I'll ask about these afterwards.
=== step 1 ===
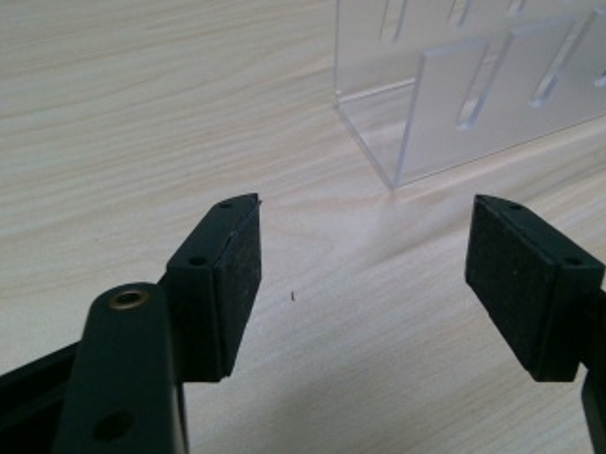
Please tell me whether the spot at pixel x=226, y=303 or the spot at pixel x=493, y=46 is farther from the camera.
the spot at pixel x=493, y=46
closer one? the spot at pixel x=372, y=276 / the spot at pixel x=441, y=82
the spot at pixel x=441, y=82
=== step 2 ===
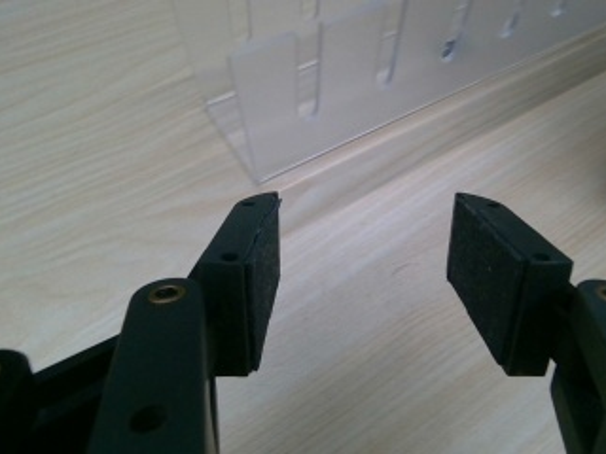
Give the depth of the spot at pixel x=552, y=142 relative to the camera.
20.0 centimeters
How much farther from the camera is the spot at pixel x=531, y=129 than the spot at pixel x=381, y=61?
3.3 centimeters
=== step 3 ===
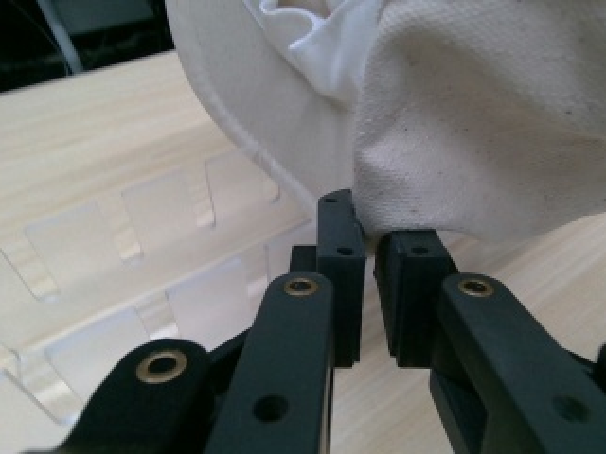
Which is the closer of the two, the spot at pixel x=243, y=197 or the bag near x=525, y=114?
the bag near x=525, y=114
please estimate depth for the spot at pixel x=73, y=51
176.8 centimeters
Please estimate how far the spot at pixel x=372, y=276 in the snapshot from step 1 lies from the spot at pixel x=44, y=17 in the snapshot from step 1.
26.2 centimeters
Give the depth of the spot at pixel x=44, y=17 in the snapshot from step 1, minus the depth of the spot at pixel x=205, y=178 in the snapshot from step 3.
6.3 centimeters
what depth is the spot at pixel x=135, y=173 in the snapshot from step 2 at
20.4 centimeters
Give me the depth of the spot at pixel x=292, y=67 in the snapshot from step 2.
15.2 centimeters
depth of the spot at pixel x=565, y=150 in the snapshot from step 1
19.5 centimeters
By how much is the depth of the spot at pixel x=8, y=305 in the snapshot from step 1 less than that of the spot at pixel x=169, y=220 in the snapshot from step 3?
4.8 centimeters
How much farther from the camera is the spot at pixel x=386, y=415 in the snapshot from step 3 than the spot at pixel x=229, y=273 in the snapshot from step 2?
10.0 centimeters
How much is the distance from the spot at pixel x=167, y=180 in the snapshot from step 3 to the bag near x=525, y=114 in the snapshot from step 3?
15.3 centimeters
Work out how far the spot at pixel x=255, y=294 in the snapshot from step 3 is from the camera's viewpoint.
16.8 centimeters
